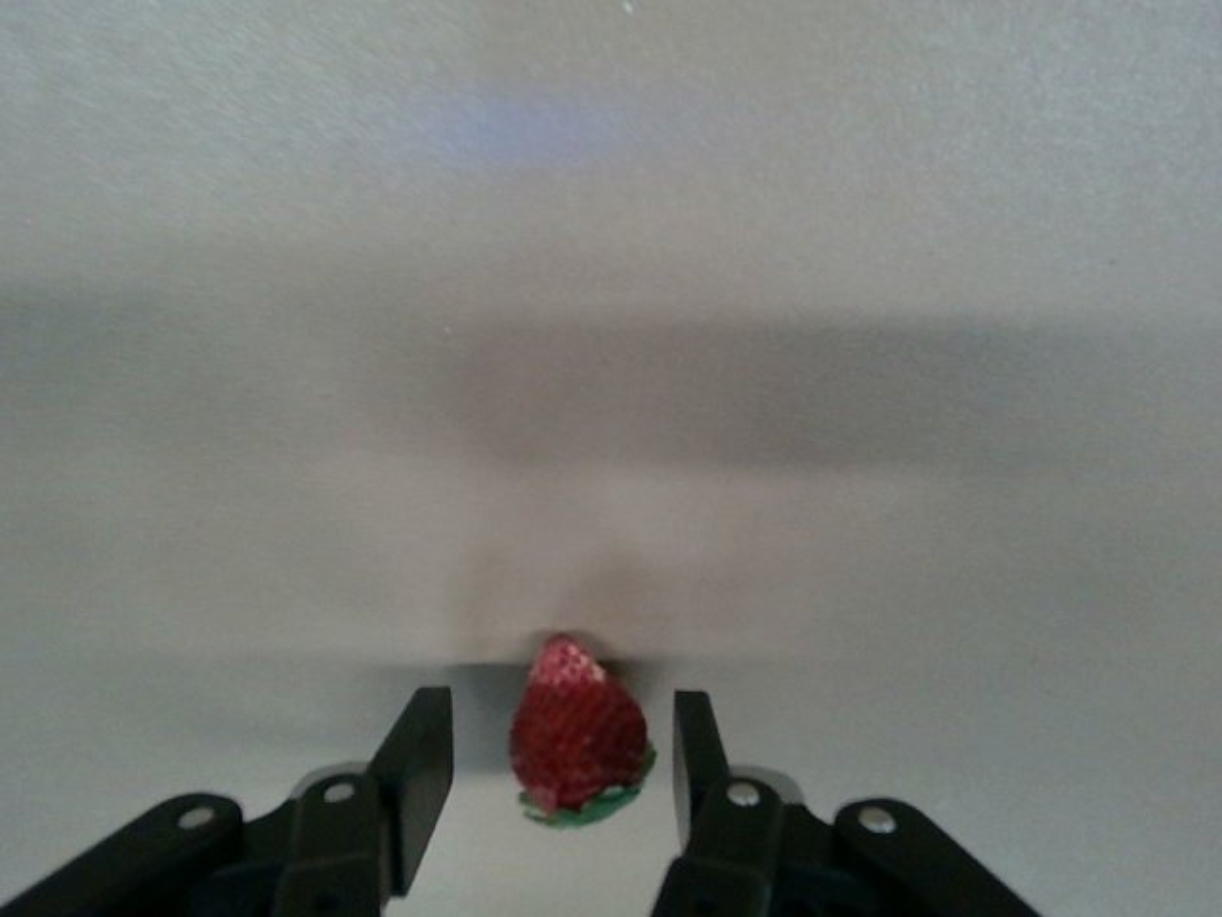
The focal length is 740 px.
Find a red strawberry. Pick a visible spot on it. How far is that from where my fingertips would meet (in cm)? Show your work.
Where the fingertips would meet: at (567, 730), depth ≈ 16.4 cm
Red strawberry: at (579, 744), depth ≈ 14.4 cm
Forward = object depth − fingertip depth = 14.4 − 16.4 = -2.0 cm
Right of the fingertips ≈ 0.4 cm
Down from the fingertips ≈ -0.5 cm
Distance = √(forward² + right² + down²) = √((-2.0)² + 0.4² + (-0.5)²) = 2.1 cm
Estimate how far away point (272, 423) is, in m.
0.146
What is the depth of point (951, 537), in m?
0.159
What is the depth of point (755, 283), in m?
0.141
